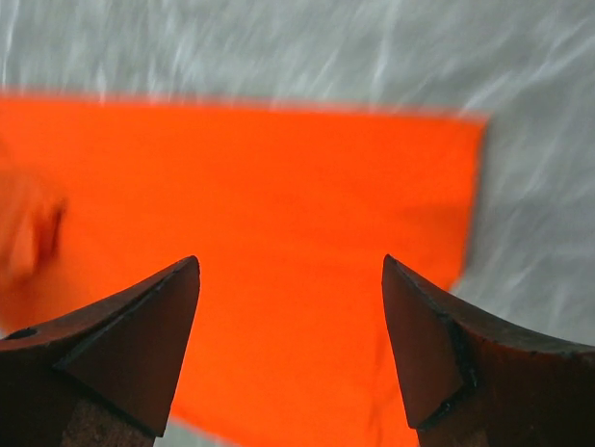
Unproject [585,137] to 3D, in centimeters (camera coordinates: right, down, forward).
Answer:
(16.6, -5.0, 21.3)

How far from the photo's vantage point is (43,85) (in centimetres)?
37.9

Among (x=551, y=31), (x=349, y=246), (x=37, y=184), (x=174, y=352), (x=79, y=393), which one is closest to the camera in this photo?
(x=79, y=393)

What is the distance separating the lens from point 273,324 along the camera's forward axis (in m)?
0.32

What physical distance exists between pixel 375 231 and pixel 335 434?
186 mm

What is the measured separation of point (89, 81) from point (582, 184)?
40.4cm

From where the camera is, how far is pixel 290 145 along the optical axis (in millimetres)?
283

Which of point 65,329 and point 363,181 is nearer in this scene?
point 65,329

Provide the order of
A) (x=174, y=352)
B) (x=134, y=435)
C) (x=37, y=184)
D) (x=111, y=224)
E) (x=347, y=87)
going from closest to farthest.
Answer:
1. (x=134, y=435)
2. (x=174, y=352)
3. (x=347, y=87)
4. (x=111, y=224)
5. (x=37, y=184)

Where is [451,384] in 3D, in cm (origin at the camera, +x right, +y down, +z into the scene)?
(3.2, 3.4, 7.8)

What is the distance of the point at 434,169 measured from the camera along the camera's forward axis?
0.25 meters

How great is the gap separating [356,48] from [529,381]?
0.25 meters

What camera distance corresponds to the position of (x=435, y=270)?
10.30 inches

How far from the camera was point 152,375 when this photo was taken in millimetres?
105

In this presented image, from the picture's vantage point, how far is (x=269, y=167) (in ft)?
0.96

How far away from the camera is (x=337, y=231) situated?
0.927 ft

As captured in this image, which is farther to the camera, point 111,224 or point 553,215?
point 111,224

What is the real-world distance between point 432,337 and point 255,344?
268mm

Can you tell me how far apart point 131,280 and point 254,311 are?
0.461 feet

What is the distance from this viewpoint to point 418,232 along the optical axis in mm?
260

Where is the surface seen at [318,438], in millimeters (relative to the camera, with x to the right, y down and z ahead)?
(18, 190, 334)

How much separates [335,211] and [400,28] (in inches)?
5.07

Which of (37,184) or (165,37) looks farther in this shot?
(37,184)
